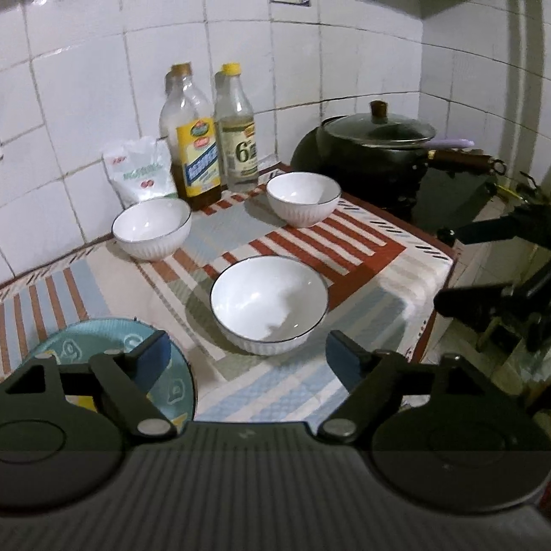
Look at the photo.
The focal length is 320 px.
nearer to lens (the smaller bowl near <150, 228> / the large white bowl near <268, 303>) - The large white bowl.
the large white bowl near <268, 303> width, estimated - 0.119 m.
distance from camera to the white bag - 0.501 m.
